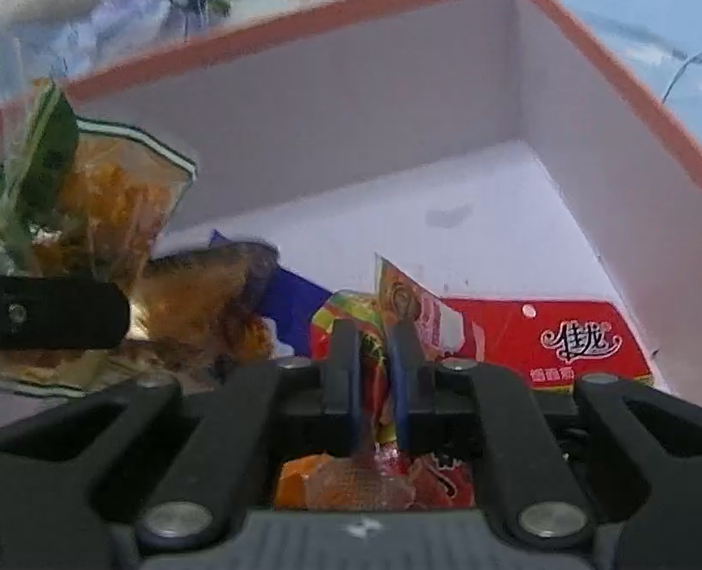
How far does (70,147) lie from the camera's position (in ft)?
0.54

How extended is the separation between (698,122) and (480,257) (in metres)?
0.17

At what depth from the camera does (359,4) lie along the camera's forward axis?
295 mm

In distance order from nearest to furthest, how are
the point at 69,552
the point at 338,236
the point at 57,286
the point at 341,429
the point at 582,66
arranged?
1. the point at 69,552
2. the point at 341,429
3. the point at 57,286
4. the point at 582,66
5. the point at 338,236

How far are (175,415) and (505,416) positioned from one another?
0.05 meters

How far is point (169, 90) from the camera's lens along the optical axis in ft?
1.02

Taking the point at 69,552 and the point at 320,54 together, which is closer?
the point at 69,552

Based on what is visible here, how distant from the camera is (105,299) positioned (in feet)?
0.52

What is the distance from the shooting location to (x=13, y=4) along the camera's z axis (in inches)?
20.94

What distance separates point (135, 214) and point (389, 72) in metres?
0.19

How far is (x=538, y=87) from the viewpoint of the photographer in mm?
311

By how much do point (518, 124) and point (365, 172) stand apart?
0.312 ft

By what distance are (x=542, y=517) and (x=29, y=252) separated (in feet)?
0.50

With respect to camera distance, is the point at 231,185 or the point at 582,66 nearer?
the point at 582,66

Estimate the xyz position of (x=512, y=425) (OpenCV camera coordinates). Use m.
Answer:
(0.021, 0.019, 0.082)

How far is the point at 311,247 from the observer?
1.154 feet

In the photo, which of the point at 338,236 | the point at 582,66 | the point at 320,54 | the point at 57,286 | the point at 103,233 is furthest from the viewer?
the point at 338,236

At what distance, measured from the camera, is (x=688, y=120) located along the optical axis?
1.147ft

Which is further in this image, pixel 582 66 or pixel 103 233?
pixel 582 66

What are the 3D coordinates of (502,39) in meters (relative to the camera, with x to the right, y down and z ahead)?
(0.081, -0.129, 0.317)

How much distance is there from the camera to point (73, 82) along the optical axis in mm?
299

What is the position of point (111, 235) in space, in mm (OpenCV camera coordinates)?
(-70, -13, 179)
